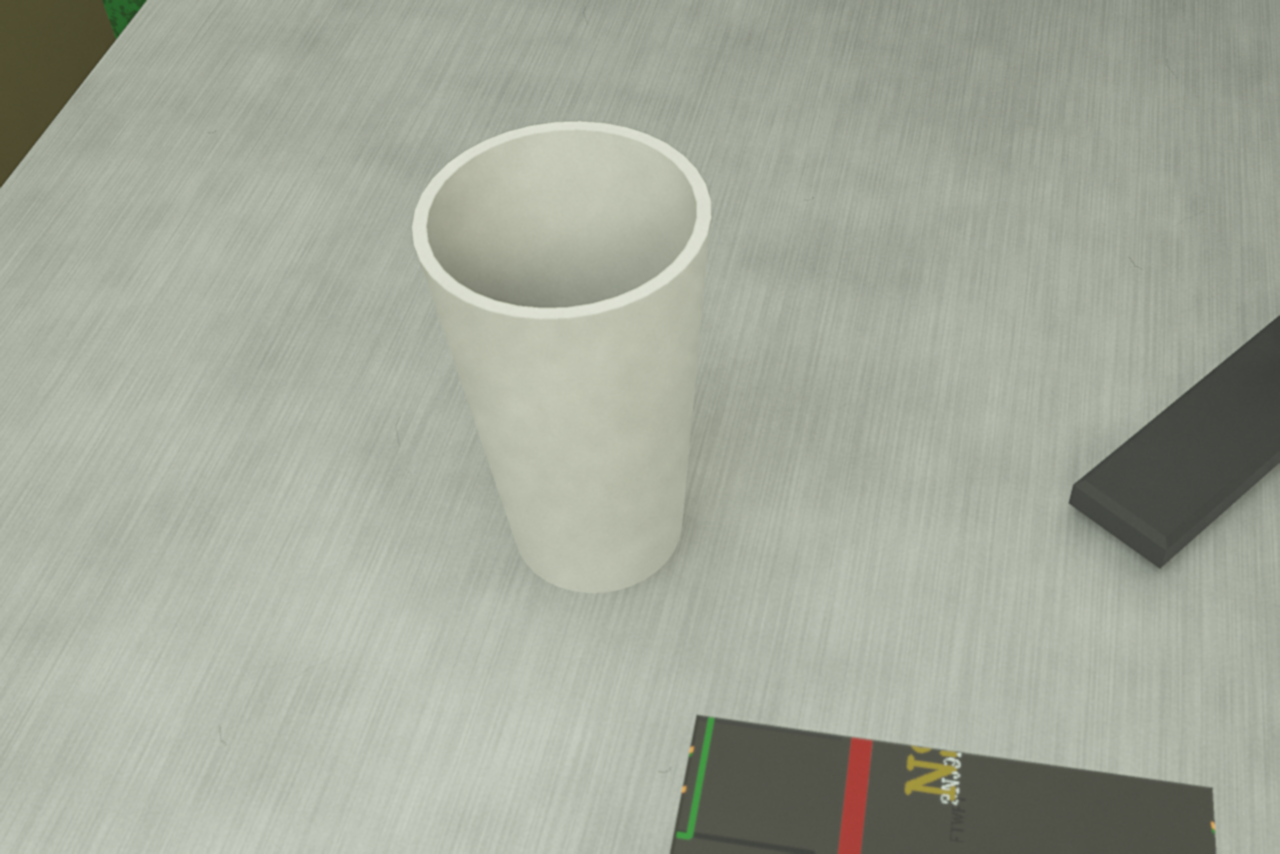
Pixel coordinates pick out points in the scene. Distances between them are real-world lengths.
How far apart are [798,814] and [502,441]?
0.384 ft

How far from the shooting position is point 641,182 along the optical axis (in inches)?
14.26

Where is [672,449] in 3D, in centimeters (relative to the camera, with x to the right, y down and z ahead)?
(0.8, 0.5, 37.4)

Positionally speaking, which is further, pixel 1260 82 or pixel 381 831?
pixel 1260 82

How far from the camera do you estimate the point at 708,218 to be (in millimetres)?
336

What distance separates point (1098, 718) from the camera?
37.4 cm

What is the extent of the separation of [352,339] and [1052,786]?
0.265 m

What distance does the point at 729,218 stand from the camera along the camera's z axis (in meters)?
0.504

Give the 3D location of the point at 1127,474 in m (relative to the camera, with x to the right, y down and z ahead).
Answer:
(0.130, 0.013, 0.409)

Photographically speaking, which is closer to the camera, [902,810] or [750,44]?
[902,810]

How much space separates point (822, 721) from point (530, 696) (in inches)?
2.88

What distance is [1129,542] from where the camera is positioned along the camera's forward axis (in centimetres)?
40.4

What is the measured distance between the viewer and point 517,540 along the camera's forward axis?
40.8 cm

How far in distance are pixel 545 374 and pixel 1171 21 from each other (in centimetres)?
34.5

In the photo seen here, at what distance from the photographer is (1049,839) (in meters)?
0.288

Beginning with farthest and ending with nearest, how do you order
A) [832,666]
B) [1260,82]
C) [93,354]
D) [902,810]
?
1. [1260,82]
2. [93,354]
3. [832,666]
4. [902,810]

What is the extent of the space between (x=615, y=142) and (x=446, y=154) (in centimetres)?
18.8

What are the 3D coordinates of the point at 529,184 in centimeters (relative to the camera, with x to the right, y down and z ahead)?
(-2.6, -5.8, 36.7)

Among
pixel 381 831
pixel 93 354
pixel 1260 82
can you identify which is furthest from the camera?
pixel 1260 82

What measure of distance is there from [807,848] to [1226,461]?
18.8cm

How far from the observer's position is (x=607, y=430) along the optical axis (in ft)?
1.150

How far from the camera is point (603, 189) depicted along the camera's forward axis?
1.211 feet
